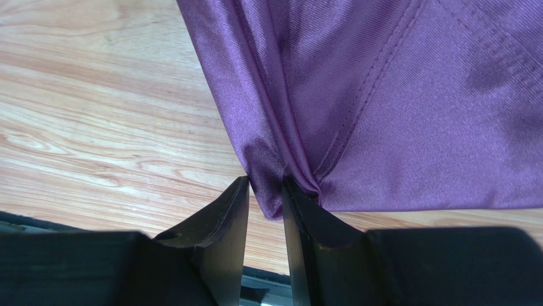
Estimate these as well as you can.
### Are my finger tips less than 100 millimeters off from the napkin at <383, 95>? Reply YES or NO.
YES.

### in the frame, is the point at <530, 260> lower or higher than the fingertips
Lower.

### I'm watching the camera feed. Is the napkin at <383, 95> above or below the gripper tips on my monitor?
Above.

